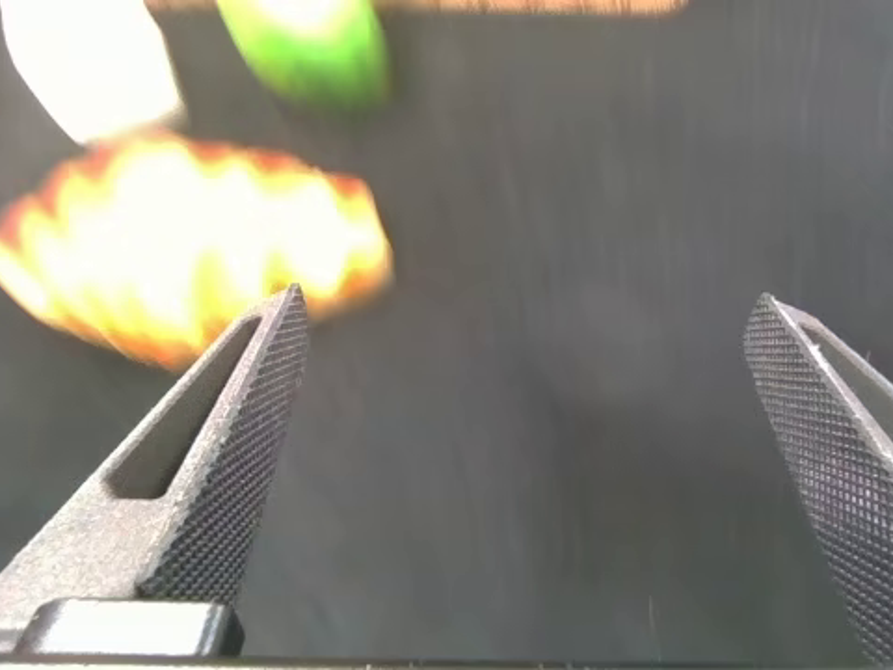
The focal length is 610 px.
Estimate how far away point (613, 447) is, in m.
0.235
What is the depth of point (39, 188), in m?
0.297
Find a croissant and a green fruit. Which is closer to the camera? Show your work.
Croissant: pixel (179, 237), depth ≈ 22.7 cm
Green fruit: pixel (307, 45), depth ≈ 27.8 cm
Compare the depths: 22.7 < 27.8
Closer: croissant
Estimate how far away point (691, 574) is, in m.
0.213
